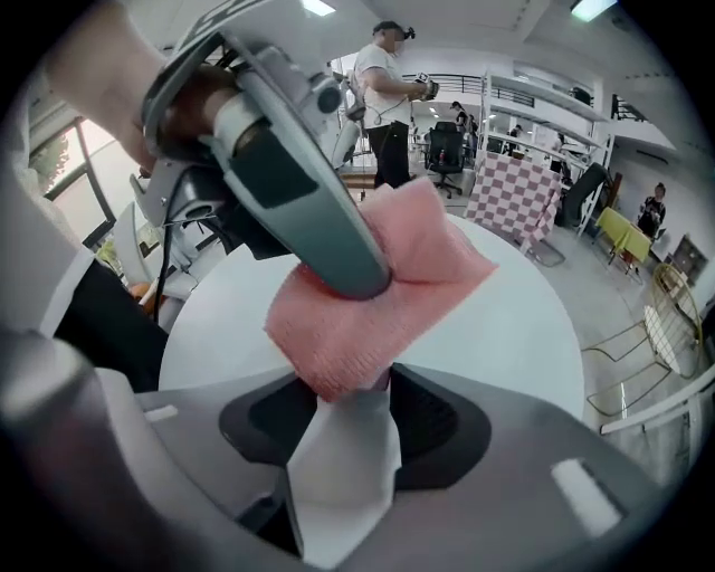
[request] Who's closer to the camera, the surface at [422, 348] or the surface at [239, 286]? Reply in plain English.
[reply] The surface at [422, 348] is nearer the lens.
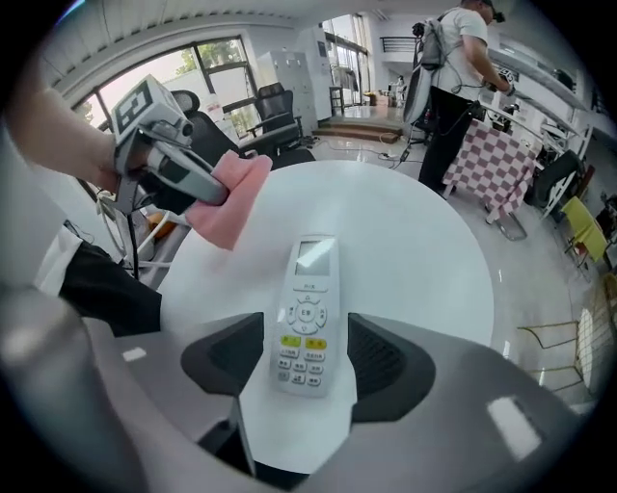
[request] Who's closer to the camera, the surface at [271, 126] or the surface at [394, 262]? Reply in plain English.
[reply] The surface at [394, 262] is nearer the lens.
